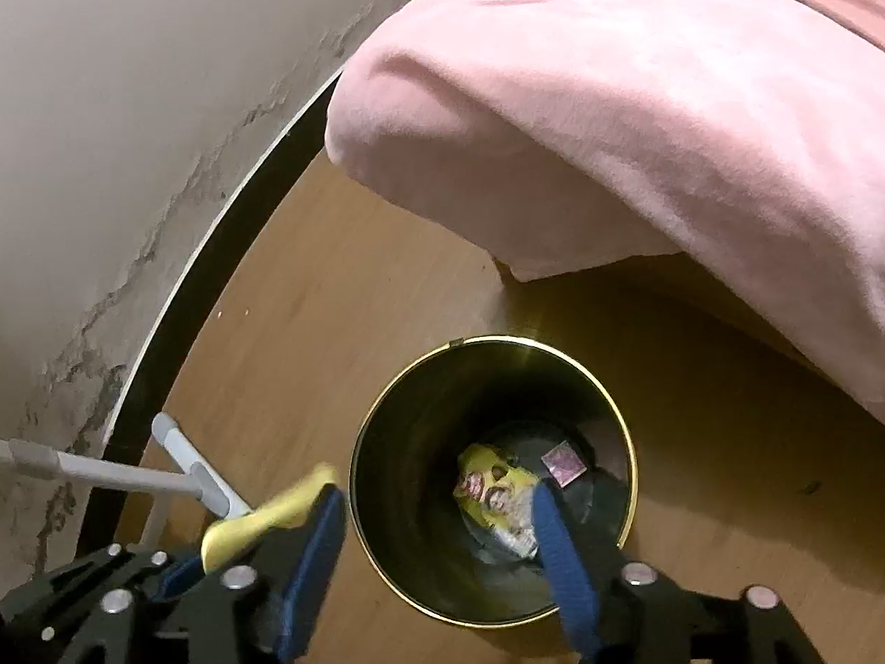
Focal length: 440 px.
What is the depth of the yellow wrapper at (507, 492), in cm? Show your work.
True size ≈ 9.8 cm
Opposite edges: (479, 527), (527, 469)
Apparent size = √((527 - 479)² + (527 - 469)²) = 75 px
Distance from the camera = focal length · true size / apparent size = 440 · 9.8 / 75 = 57.5 cm
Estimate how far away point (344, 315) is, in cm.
73.3
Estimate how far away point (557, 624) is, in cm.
50.5
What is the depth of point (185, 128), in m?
0.615
